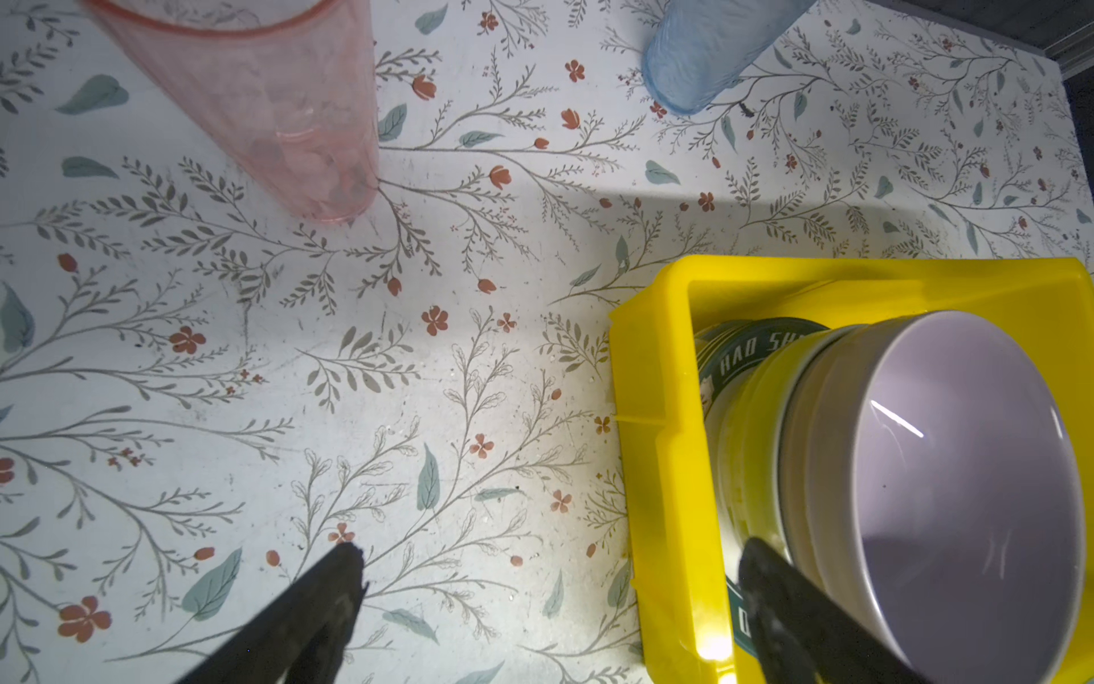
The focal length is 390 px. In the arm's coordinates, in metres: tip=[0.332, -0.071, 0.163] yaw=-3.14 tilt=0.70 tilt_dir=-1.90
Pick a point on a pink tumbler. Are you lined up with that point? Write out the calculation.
Pink tumbler: pixel (266, 107)
Going straight down, the gripper lands at: (478, 478)
Offset right in the image ≈ -0.086 m
Offset up in the image ≈ 0.128 m
Image right, in the arm's axes = (cos(yaw), sin(yaw)) = (cos(-3.14), sin(-3.14)) = (-1.000, -0.002)
Image up, in the arm's axes = (-sin(yaw), cos(yaw)) = (0.002, -1.000)
Move = offset right × image right + offset up × image up = -0.086 × (-1.000, -0.002) + 0.128 × (0.002, -1.000) = (0.086, -0.128) m
Target = tip + move = (0.332, -0.071) + (0.086, -0.128) = (0.418, -0.199) m
Distance to move = √(0.086² + (-0.128)²) = 0.154 m
Lined up (within 0.02 m)? 0.154 ≥ 0.02, so no
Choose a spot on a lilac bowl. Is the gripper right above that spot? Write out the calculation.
Lilac bowl: pixel (959, 473)
Going straight down, the gripper lands at: (478, 478)
Offset right in the image ≈ 0.239 m
Offset up in the image ≈ 0.007 m
Image right, in the arm's axes = (cos(yaw), sin(yaw)) = (cos(-3.14), sin(-3.14)) = (-1.000, -0.002)
Image up, in the arm's axes = (-sin(yaw), cos(yaw)) = (0.002, -1.000)
Move = offset right × image right + offset up × image up = 0.239 × (-1.000, -0.002) + 0.007 × (0.002, -1.000) = (-0.239, -0.007) m
Target = tip + move = (0.332, -0.071) + (-0.239, -0.007) = (0.093, -0.078) m
Distance to move = √((-0.239)² + (-0.007)²) = 0.239 m
Lined up (within 0.02 m)? 0.239 ≥ 0.02, so no
